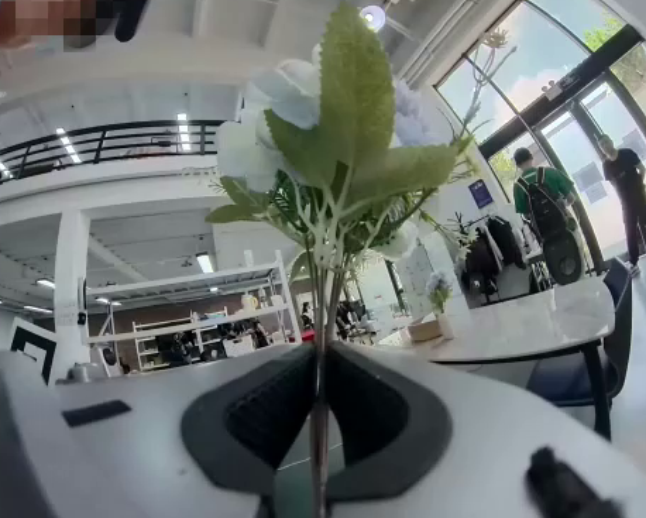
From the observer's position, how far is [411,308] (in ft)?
14.42

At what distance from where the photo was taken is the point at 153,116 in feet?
12.64

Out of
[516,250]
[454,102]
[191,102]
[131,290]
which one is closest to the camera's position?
[131,290]

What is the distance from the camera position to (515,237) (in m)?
2.53

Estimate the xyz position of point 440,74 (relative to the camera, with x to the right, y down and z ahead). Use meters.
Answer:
(2.438, -3.703, 3.079)

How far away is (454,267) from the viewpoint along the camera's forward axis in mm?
3361

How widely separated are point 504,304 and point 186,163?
2.94 m

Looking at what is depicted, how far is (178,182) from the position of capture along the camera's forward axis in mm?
1879

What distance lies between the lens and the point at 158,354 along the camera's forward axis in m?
5.16

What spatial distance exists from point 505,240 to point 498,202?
686 millimetres

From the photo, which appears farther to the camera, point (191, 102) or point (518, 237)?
point (191, 102)

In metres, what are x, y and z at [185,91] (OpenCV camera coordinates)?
(-3.301, -3.918, 3.621)

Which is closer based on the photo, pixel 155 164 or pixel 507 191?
pixel 155 164

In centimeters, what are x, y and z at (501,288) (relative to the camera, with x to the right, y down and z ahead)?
(288.4, 53.9, 288.0)

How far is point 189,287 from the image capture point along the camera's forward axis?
83.73 inches

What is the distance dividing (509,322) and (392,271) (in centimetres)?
484.1

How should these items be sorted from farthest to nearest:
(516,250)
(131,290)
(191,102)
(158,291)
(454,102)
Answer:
(191,102), (454,102), (516,250), (158,291), (131,290)

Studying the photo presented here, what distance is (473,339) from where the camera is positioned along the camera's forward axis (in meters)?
0.76

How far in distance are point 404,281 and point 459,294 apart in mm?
1315

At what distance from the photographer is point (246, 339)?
176.6 centimetres

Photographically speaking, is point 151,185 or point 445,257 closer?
point 151,185

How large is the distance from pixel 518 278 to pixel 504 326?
294.1 cm

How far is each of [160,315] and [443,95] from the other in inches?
374.64
